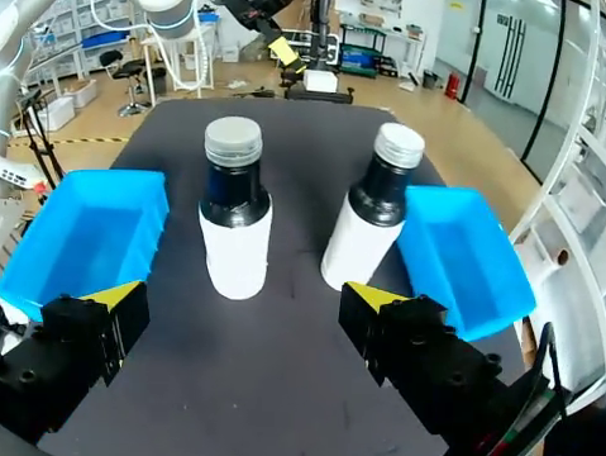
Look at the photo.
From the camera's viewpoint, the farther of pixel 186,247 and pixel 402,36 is pixel 402,36.
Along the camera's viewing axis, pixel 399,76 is 3.83 m out.
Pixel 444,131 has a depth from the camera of 2.56 m.
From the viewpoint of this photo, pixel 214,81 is 2.72 m away.
